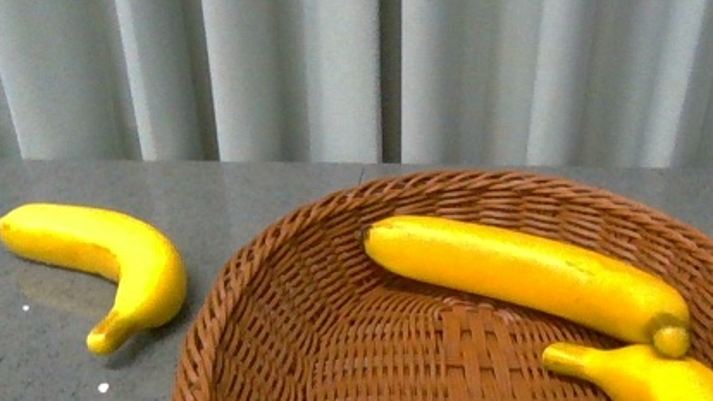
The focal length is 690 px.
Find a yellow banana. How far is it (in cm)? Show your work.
Position in the image: (560, 279)
Opposite edges: (373, 225), (687, 321)
Apparent size = sqrt((687 - 373)^2 + (321 - 225)^2) = 328 px
True size: about 17.6 cm
Depth = focal length * true size / apparent size = 690 * 17.6 / 328 = 37.0 cm
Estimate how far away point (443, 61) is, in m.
0.600
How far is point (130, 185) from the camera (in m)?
0.594
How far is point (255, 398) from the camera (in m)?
0.298
